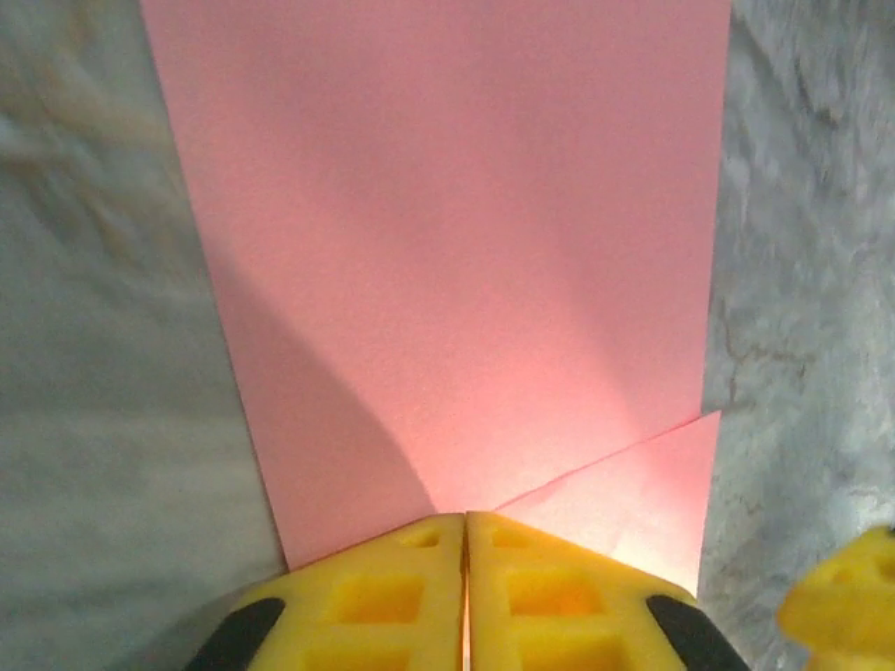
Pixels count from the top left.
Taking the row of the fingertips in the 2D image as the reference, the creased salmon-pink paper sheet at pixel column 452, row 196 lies above it.
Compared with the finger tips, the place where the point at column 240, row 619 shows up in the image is lower.
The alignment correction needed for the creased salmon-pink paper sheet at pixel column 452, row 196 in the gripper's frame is 0.2 cm left and 5.5 cm up.
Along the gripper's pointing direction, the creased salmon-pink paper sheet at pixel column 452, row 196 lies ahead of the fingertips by 1.4 cm.
